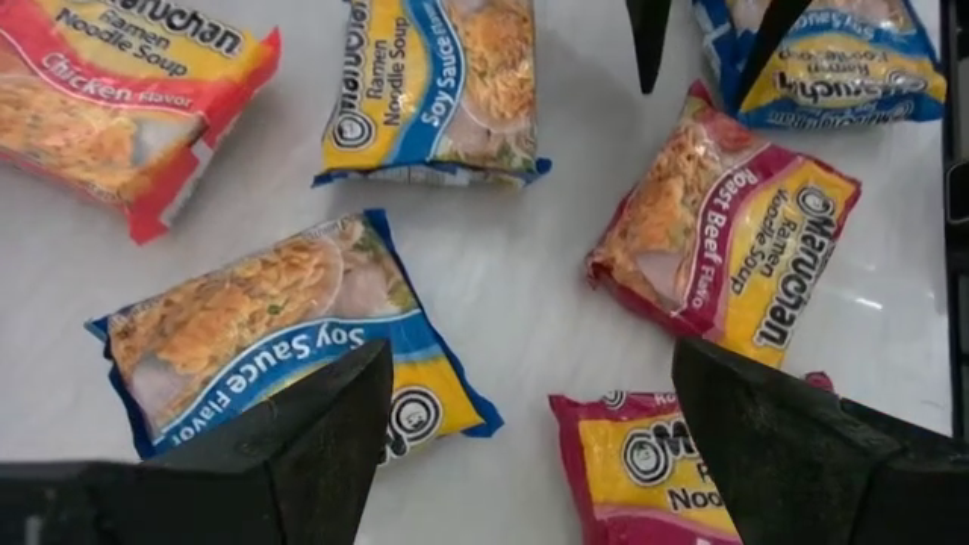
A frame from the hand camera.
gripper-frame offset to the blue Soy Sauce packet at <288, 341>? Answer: Left by 9.1 centimetres / down by 3.6 centimetres / forward by 7.9 centimetres
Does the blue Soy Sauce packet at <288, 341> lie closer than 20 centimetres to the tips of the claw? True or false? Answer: True
